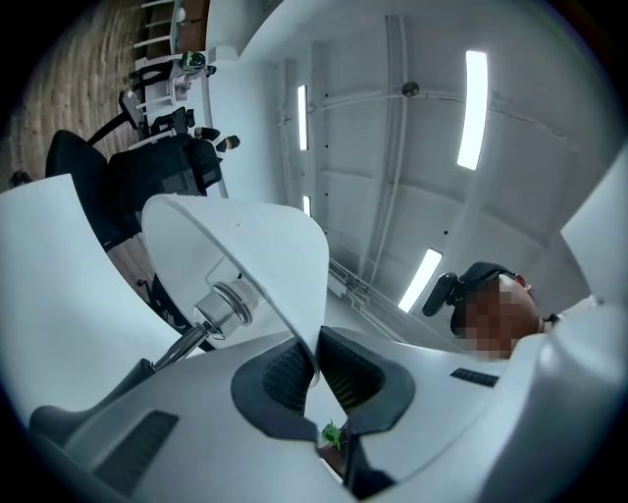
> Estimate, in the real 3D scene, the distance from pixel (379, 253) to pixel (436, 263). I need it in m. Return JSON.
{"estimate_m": 1.33}
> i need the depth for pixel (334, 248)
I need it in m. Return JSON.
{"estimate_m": 3.92}
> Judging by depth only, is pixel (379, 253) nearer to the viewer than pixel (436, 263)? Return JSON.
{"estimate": false}
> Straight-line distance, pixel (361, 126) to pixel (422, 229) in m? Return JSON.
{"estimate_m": 2.07}
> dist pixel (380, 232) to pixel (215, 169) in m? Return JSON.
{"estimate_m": 2.73}
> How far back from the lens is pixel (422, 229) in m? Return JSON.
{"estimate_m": 2.19}
